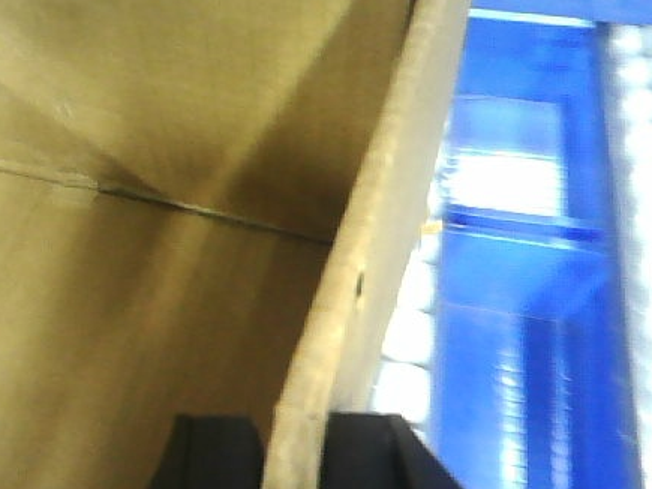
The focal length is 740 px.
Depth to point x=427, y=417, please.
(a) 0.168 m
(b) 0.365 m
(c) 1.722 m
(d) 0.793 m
b

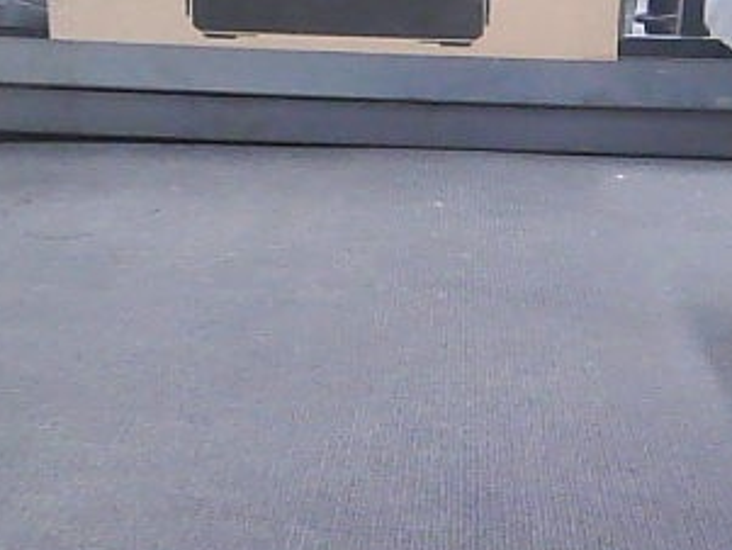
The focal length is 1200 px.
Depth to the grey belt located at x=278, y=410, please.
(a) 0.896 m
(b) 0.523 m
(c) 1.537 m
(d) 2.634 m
b

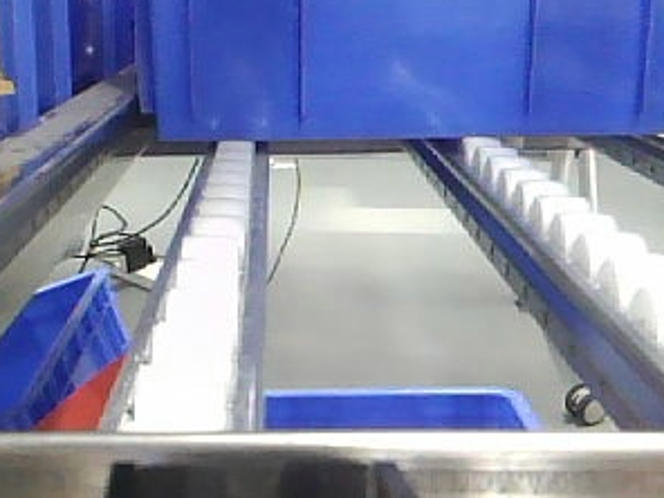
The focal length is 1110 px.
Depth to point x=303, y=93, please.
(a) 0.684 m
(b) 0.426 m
a

